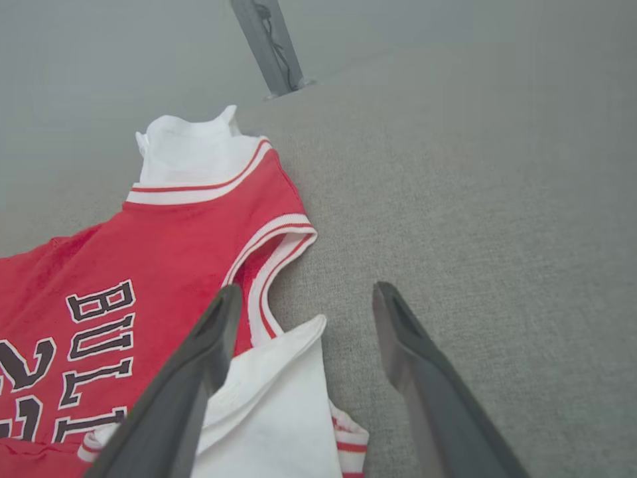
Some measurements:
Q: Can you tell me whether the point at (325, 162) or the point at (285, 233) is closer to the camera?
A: The point at (285, 233)
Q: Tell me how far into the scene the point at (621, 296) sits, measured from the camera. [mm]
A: 151 mm
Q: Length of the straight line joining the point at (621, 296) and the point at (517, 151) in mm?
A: 110 mm
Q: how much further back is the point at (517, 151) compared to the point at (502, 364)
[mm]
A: 75 mm
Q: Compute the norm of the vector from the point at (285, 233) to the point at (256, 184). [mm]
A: 54 mm
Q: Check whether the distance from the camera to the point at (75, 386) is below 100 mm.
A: No
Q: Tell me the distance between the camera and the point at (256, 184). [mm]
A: 241 mm
